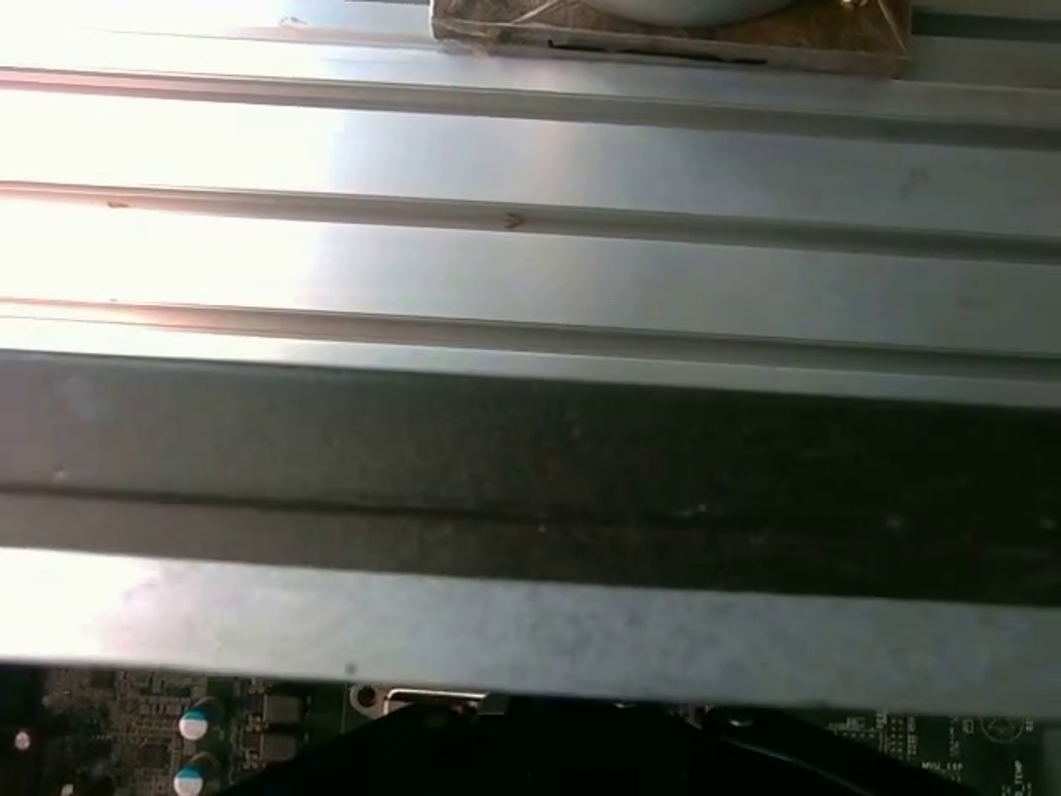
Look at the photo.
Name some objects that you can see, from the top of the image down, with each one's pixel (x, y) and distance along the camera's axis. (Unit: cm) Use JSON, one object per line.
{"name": "brown wooden block", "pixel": [866, 37], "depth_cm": 21.3}
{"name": "green circuit board", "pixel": [121, 725], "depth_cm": 18.2}
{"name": "white round object", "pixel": [193, 727], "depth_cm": 17.3}

